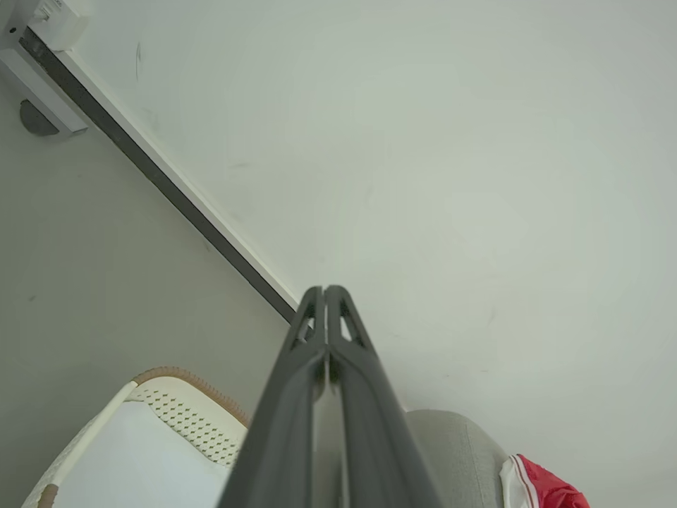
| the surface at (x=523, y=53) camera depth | 0.582m |
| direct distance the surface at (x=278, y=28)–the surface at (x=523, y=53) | 0.413m |
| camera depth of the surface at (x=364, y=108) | 0.647m |
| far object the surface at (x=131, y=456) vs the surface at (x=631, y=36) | the surface at (x=631, y=36) |
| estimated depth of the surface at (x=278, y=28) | 0.599m |
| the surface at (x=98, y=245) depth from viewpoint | 0.576m |
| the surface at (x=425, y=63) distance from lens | 0.604m |
